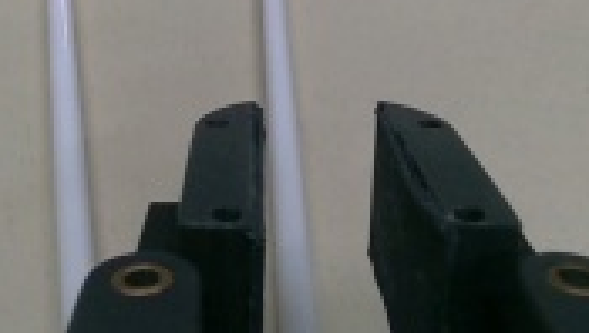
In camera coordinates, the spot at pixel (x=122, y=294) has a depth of 2.7in.
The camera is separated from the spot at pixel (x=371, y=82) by 6.3in.
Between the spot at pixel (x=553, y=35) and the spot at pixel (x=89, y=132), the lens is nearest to the spot at pixel (x=89, y=132).
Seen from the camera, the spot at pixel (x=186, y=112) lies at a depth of 5.9in.
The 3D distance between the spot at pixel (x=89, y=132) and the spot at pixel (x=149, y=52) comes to 1.0in.
